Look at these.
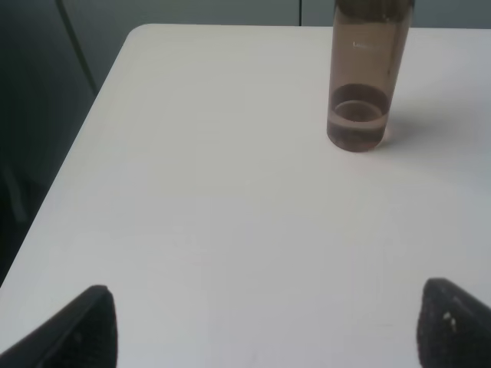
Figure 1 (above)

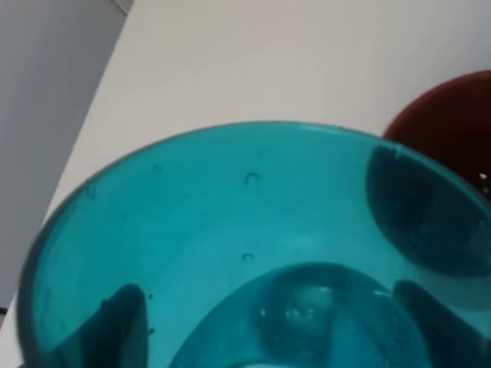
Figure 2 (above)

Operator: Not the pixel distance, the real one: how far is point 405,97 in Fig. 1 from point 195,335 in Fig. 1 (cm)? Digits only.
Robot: 36.6
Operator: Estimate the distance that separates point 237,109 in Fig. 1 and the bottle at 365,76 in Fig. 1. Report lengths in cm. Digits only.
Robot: 17.5
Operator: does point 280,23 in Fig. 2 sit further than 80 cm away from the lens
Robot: No.
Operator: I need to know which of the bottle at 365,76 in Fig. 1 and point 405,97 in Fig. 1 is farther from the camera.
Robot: point 405,97 in Fig. 1
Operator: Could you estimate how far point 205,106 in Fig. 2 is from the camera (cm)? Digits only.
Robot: 38.2
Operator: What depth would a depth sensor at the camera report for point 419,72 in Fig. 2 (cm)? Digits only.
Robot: 29.8
